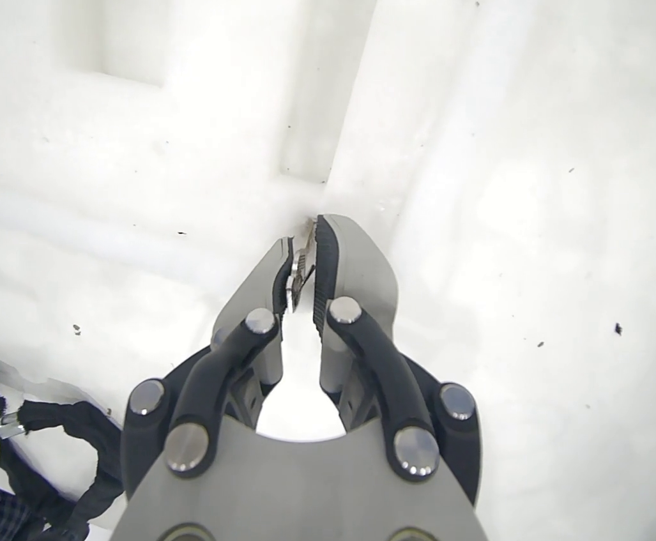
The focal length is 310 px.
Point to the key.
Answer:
(297, 271)

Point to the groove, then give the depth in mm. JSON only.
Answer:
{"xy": [306, 123], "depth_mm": 120}

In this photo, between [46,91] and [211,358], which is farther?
[46,91]

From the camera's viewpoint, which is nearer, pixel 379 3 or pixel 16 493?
pixel 379 3

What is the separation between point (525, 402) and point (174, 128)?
0.845 feet

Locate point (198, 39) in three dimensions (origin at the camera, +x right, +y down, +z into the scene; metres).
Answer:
(-0.051, -0.090, 0.104)

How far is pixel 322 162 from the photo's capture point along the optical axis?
0.13 meters

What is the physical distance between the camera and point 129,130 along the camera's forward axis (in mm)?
122

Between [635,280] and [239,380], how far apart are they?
0.689 ft

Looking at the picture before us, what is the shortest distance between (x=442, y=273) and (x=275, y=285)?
4.09 inches

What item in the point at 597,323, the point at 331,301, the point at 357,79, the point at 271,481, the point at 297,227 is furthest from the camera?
the point at 597,323

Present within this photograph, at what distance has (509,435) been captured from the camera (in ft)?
0.72

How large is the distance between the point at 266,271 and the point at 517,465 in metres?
0.25

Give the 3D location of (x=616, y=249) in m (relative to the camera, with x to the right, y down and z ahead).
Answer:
(0.151, -0.010, 0.156)

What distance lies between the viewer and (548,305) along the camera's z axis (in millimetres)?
173

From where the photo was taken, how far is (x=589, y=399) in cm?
20.0

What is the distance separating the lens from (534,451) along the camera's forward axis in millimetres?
224

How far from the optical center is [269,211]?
13.7cm

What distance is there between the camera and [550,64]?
121 millimetres
